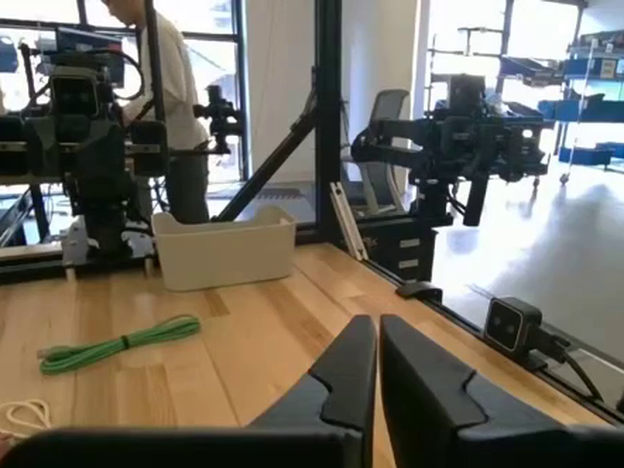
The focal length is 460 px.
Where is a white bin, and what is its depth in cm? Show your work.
Pixel: (215, 253)
Edge pixels: (159, 253), (294, 244)
Apparent span = √((294 - 159)² + (253 - 244)²) = 135 px
True span ≈ 18.1 cm
Distance from the camera = focal length · true span / apparent span = 460 · 18.1 / 135 = 61.7 cm
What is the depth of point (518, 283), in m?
2.886
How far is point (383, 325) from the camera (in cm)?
10.2
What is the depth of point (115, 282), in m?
0.650
